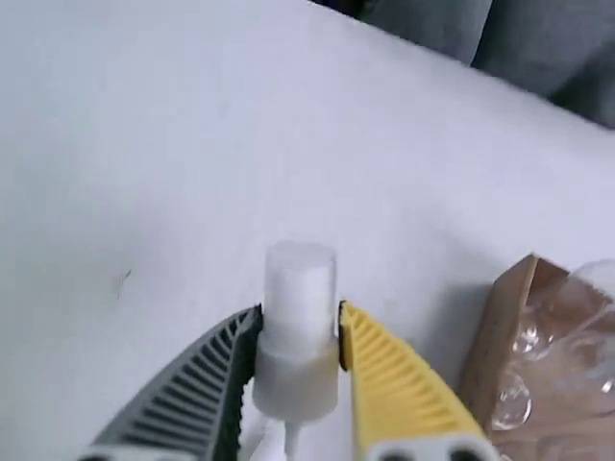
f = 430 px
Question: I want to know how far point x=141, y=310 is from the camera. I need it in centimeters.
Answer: about 28.0cm

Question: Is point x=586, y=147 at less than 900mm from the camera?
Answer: yep

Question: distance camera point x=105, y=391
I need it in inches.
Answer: about 10.1in

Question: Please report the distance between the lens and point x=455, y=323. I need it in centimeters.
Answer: about 31.3cm

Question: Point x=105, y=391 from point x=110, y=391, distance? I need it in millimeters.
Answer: about 3mm

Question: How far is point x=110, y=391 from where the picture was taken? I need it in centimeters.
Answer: about 25.6cm

